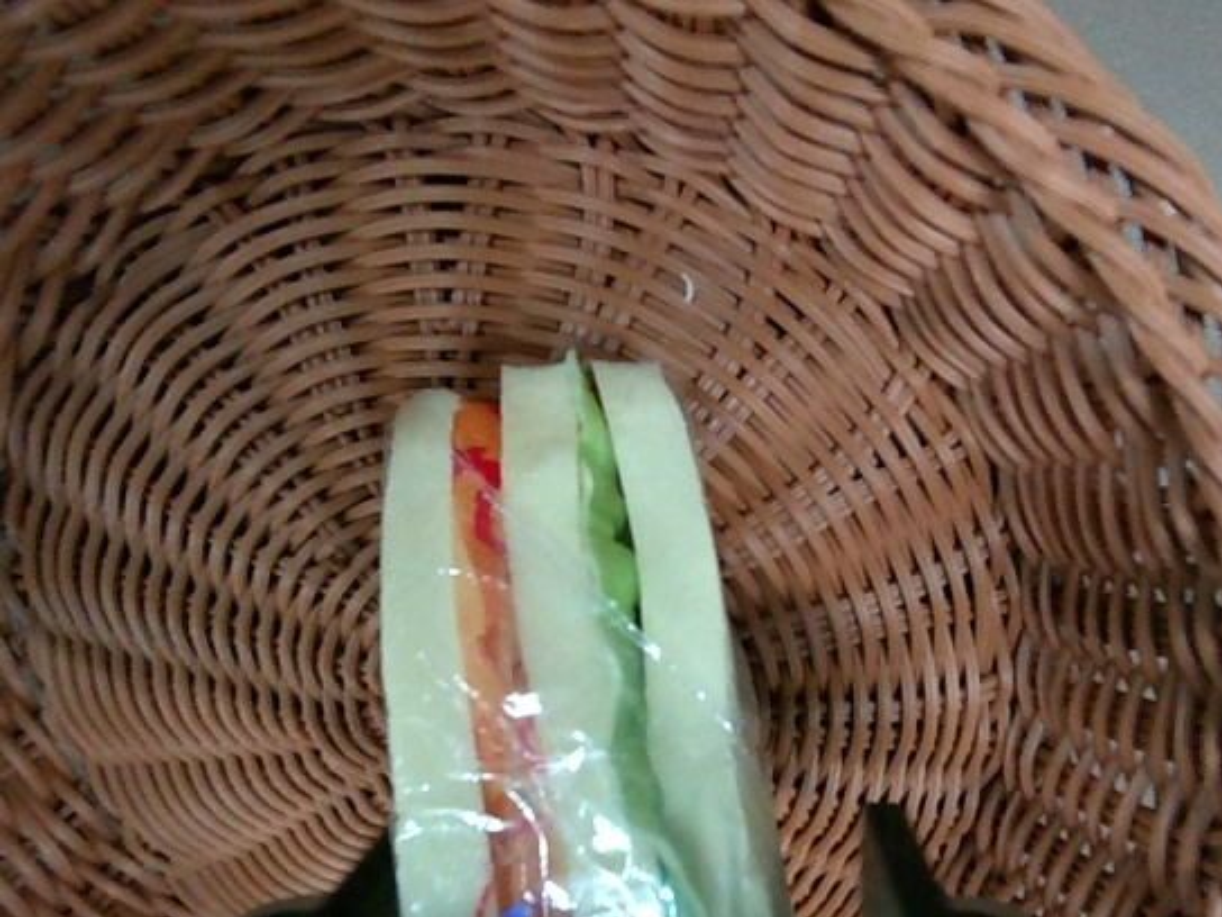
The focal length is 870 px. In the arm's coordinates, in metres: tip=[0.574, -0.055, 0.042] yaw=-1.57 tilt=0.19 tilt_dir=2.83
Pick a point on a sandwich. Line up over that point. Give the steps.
Sandwich: at (562, 745)
Spot straight below the gripper: (675, 751)
Gap right in the image: about -0.008 m
Gap up in the image: about 0.039 m
Image right, in the arm's axes = (cos(yaw), sin(yaw)) = (cos(-1.57), sin(-1.57)) = (0.001, -1.000)
Image up, in the arm's axes = (-sin(yaw), cos(yaw)) = (1.000, 0.001)
Move = gap right * image right + gap up * image up = -0.008 * (0.001, -1.000) + 0.039 * (1.000, 0.001) = (0.039, 0.008) m
Target = tip + move = (0.574, -0.055) + (0.039, 0.008) = (0.613, -0.047) m
Length of the move = sqrt(0.039^2 + 0.008^2) = 0.040 m
Lined up before the move (within 0.02 m)? 0.040 >= 0.02, so no
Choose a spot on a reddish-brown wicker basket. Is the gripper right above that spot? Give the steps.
Reddish-brown wicker basket: at (1009, 450)
Spot straight below the gripper: (675, 751)
Gap right in the image: about 0.063 m
Gap up in the image: about 0.068 m
Image right, in the arm's axes = (cos(yaw), sin(yaw)) = (cos(-1.57), sin(-1.57)) = (0.001, -1.000)
Image up, in the arm's axes = (-sin(yaw), cos(yaw)) = (1.000, 0.001)
Move = gap right * image right + gap up * image up = 0.063 * (0.001, -1.000) + 0.068 * (1.000, 0.001) = (0.068, -0.063) m
Target = tip + move = (0.574, -0.055) + (0.068, -0.063) = (0.642, -0.118) m
Length of the move = sqrt(0.068^2 + (-0.063)^2) = 0.093 m
Lined up (within 0.02 m)? 0.093 >= 0.02, so no
